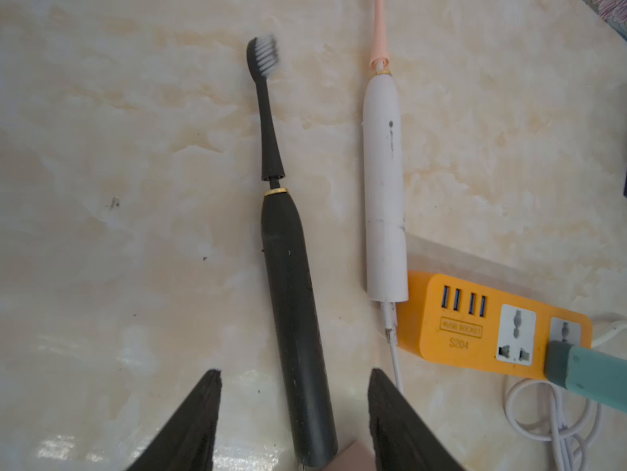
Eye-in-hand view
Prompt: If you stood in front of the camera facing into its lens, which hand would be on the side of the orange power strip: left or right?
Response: Left

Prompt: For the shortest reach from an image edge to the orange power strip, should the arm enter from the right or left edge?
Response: Right

